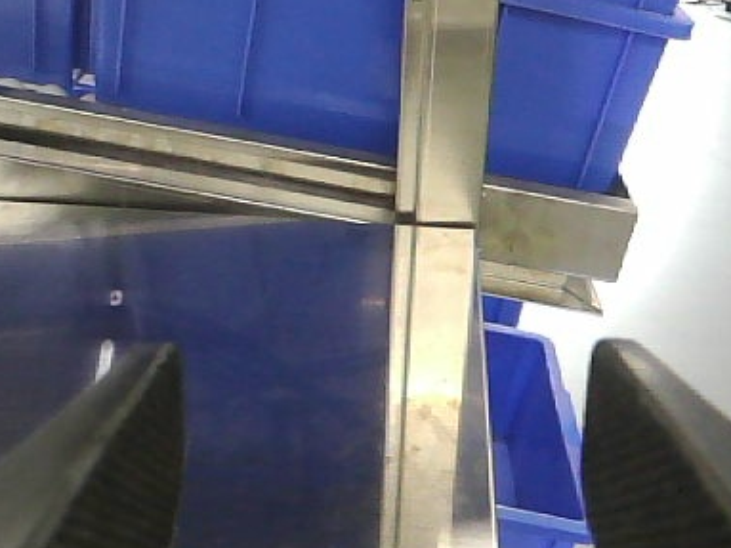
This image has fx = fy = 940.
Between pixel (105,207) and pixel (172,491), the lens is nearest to pixel (172,491).
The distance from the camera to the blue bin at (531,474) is 128.0 cm.
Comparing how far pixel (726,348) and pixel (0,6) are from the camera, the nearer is pixel (0,6).
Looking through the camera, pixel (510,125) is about 76.3 cm away.
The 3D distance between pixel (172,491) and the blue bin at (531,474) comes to 121.2 cm.
